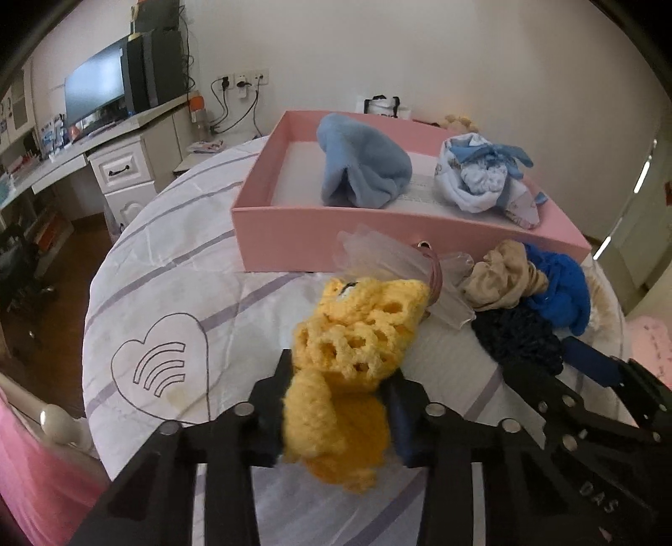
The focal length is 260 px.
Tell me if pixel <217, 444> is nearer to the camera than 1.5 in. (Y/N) N
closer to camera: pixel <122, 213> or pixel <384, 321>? Pixel <384, 321> is in front.
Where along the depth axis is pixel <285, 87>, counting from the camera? That's 45.4 in.
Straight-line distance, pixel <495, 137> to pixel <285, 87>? Just about 56.0 in.
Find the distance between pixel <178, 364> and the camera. 5.0 in from the camera.
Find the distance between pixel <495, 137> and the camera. Its depth is about 55.0 in.
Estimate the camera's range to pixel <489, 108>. Looks like 48.3 in.
